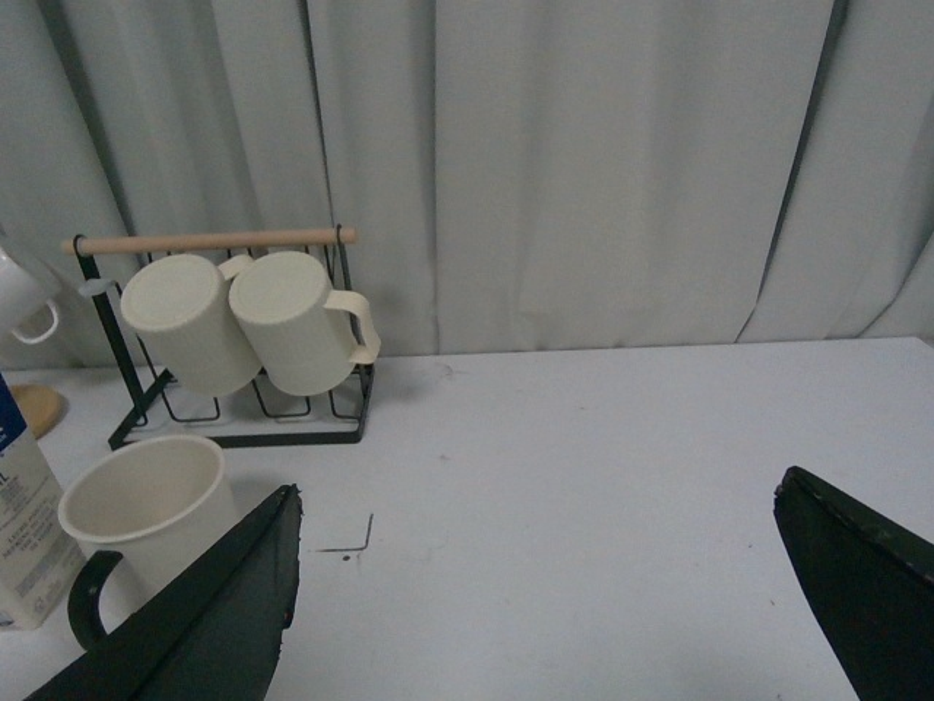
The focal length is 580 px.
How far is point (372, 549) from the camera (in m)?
0.421
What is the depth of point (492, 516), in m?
0.447
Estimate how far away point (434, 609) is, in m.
0.377
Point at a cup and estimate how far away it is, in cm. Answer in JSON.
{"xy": [289, 313], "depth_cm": 42.6}
